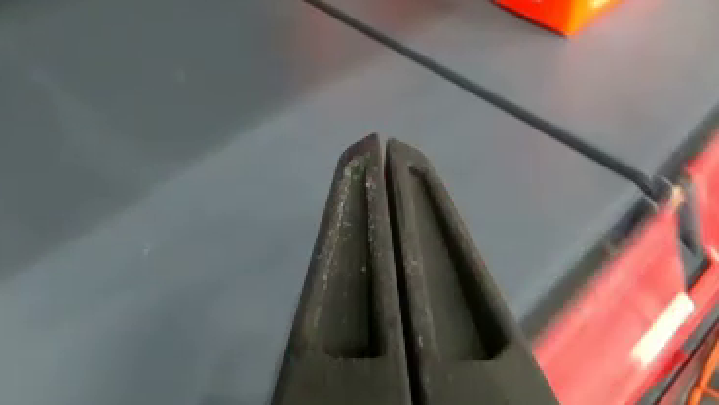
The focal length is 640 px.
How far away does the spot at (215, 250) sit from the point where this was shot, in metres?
Roughly 0.208 metres.
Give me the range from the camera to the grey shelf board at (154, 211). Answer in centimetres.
Roughly 21.9 centimetres.
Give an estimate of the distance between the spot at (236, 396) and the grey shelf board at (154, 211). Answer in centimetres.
Roughly 7.6 centimetres.
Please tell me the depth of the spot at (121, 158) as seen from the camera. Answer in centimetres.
Roughly 23.6 centimetres.
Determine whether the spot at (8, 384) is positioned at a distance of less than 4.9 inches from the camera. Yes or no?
No.
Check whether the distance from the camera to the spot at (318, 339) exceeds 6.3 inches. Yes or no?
No.
